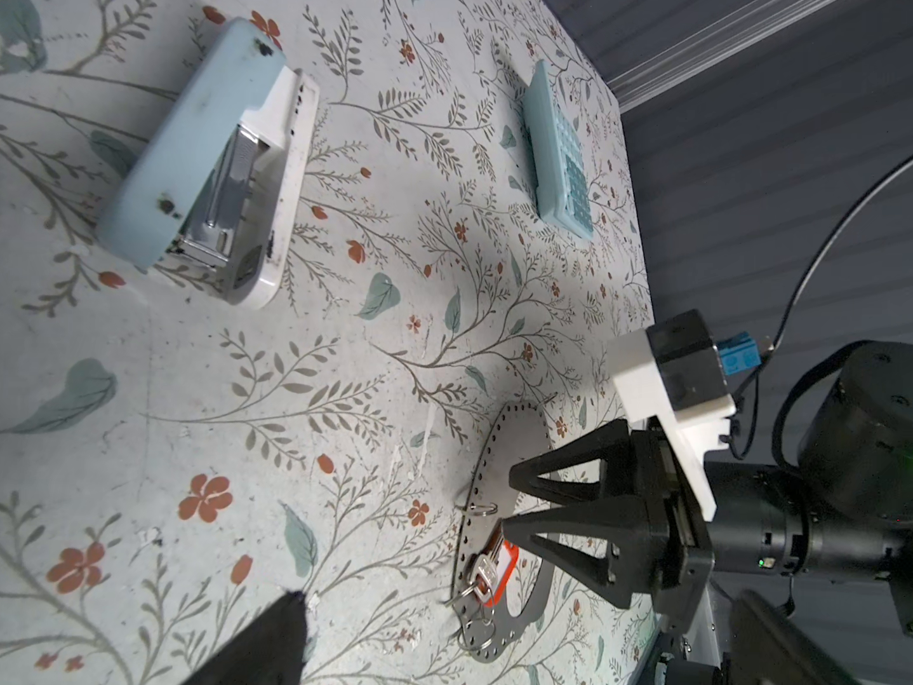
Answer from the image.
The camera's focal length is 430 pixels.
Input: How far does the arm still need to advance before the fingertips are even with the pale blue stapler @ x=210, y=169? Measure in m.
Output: 0.102 meters
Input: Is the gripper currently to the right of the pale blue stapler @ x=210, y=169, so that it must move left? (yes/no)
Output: yes
